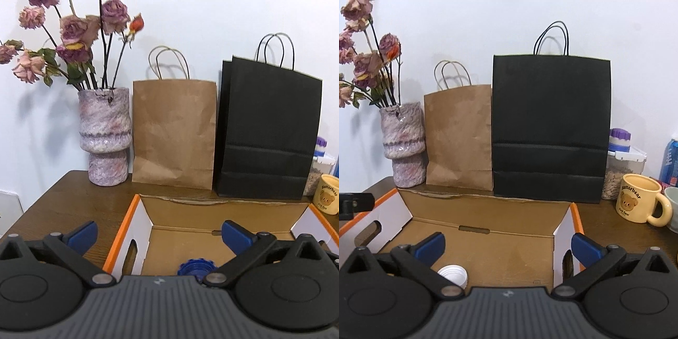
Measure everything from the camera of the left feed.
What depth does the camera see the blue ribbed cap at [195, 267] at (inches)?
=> approx. 9.5 inches
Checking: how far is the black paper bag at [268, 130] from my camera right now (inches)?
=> approx. 15.7 inches
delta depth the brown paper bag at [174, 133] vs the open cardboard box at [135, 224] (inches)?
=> approx. 7.5 inches
